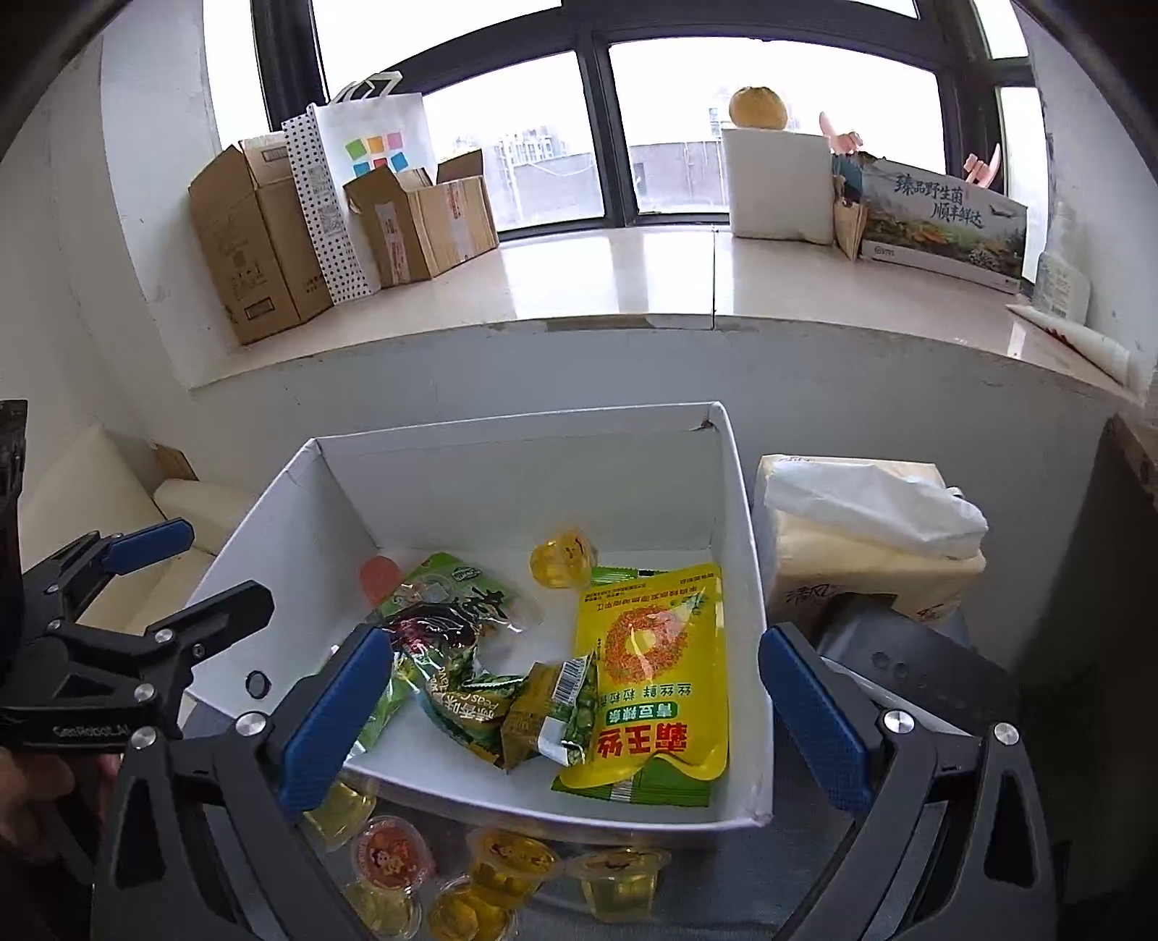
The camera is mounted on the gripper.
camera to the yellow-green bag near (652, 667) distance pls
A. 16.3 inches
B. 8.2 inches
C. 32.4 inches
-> B
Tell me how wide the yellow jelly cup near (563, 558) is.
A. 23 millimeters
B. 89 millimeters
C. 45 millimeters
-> C
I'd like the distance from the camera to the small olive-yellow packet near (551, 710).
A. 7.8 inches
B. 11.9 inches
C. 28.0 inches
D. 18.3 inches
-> A
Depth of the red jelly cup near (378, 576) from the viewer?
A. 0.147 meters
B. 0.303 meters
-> B
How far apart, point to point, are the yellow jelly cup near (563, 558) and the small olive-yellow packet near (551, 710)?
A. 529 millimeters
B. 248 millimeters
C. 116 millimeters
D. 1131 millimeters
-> C
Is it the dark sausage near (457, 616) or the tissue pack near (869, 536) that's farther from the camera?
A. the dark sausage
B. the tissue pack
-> A
